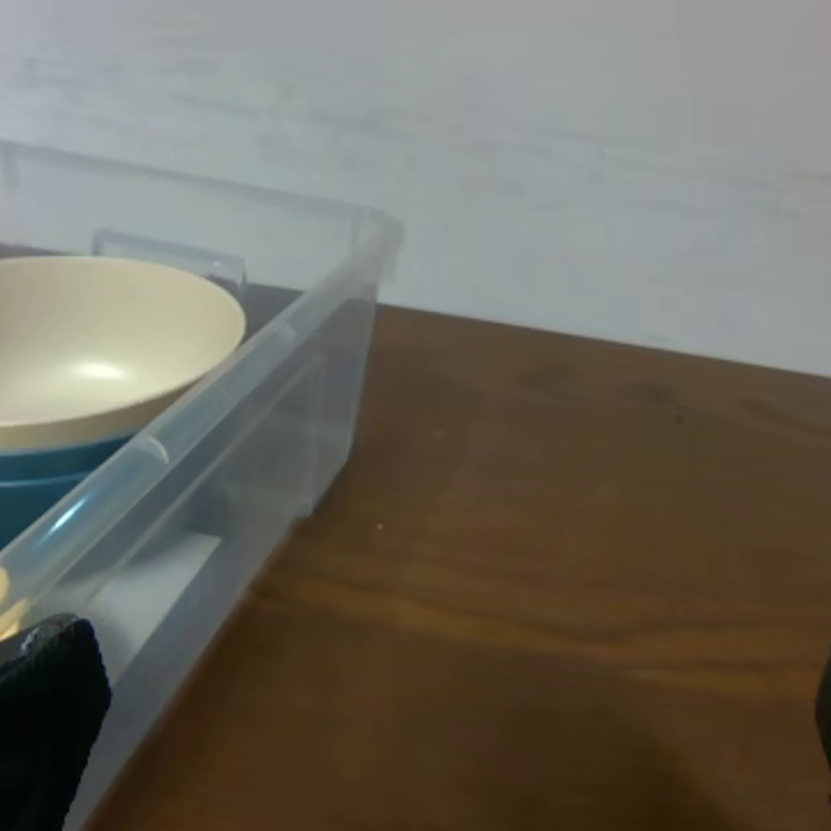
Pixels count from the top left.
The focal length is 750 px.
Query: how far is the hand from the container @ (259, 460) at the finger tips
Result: about 20.8 cm
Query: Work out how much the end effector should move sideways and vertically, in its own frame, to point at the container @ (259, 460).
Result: left: 7.5 cm / down: 6.5 cm
